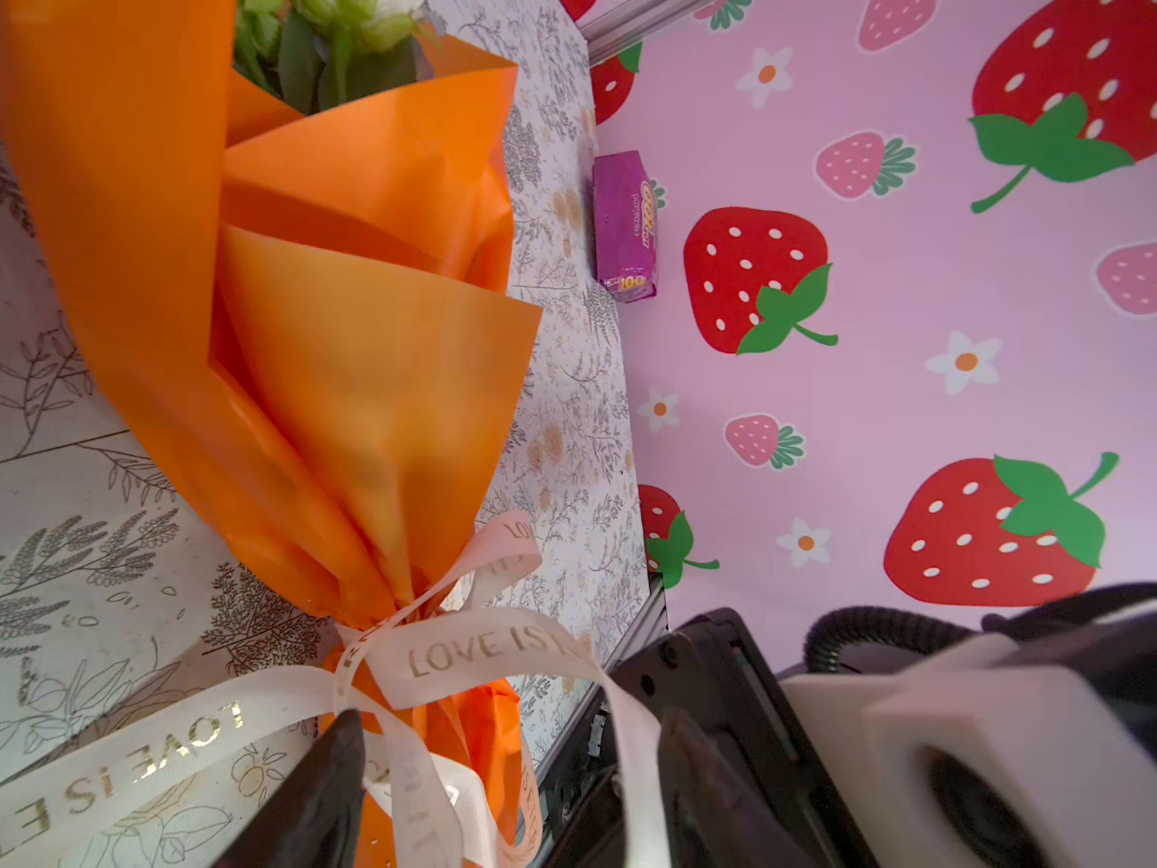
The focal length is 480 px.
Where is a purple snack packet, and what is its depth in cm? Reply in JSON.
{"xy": [623, 197], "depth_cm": 55.9}
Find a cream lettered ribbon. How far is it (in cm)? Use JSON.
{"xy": [54, 793], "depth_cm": 15.0}
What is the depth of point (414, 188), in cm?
18.9
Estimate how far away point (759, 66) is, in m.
0.597
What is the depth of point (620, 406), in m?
0.645
